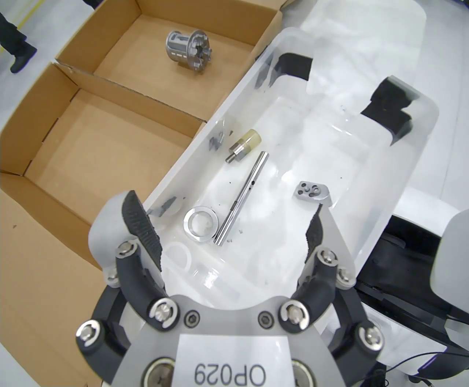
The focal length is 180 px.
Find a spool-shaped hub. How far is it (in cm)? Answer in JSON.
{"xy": [188, 54], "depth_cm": 26.5}
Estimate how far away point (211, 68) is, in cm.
30.4
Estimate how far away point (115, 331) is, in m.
0.067
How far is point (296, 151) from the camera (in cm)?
26.2
